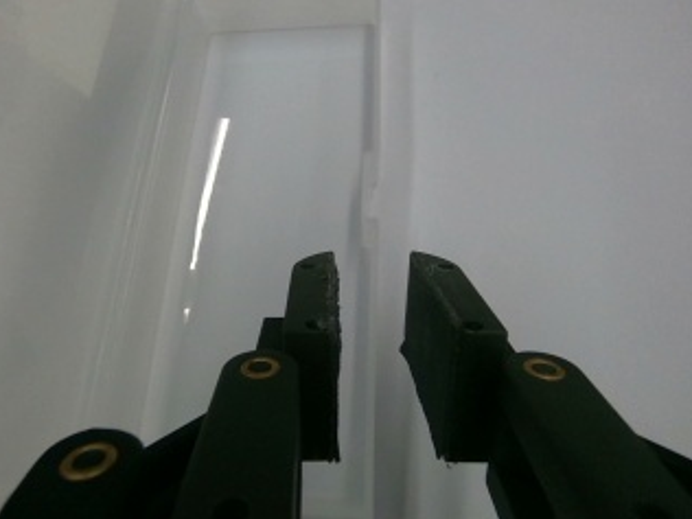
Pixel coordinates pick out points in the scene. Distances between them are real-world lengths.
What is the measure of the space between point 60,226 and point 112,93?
6.0 centimetres

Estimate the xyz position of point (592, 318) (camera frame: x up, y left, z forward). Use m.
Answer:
(-0.017, -0.072, 0.141)

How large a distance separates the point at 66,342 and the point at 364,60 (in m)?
0.147

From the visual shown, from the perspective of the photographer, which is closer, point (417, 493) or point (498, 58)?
point (417, 493)

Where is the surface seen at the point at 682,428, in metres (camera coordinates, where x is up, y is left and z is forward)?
(-0.045, -0.089, 0.128)

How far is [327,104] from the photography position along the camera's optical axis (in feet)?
0.582

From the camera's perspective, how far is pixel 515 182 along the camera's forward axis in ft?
0.521

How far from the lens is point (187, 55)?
0.633ft

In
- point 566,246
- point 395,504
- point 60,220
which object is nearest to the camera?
point 395,504

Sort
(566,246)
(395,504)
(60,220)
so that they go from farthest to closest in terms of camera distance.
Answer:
1. (60,220)
2. (566,246)
3. (395,504)

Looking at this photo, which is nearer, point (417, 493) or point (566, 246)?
point (417, 493)

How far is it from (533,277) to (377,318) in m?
0.049

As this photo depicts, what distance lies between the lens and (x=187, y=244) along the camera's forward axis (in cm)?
16.2

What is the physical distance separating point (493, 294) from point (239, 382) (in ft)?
0.327

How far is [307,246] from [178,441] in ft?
0.319

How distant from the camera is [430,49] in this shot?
0.598ft

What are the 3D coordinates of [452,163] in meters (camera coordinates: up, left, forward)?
(0.033, -0.036, 0.164)

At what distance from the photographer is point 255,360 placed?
7.1 cm

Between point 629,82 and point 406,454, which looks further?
point 629,82

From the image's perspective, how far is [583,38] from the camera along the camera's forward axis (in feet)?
0.582

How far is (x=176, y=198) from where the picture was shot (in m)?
0.168

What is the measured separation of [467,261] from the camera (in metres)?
0.151

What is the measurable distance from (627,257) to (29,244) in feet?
0.660
